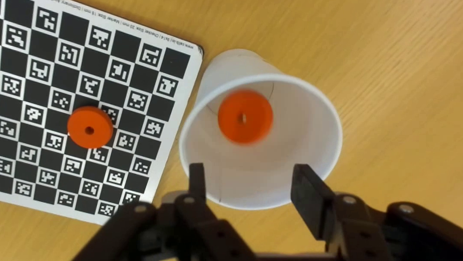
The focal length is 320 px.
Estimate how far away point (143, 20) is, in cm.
24.2
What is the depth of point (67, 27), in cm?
23.6
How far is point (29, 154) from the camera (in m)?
0.283
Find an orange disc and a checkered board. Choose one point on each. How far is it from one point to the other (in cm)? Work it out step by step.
Orange disc: pixel (244, 134), depth ≈ 22.0 cm
Checkered board: pixel (177, 108), depth ≈ 26.7 cm
Offset across the image ≈ 5.4 cm
Depth offset = 26.7 − 22.0 = 4.7 cm
Distance = √(offset across the image² + depth offset²) = √(5.4² + 4.7²) = 7.2 cm
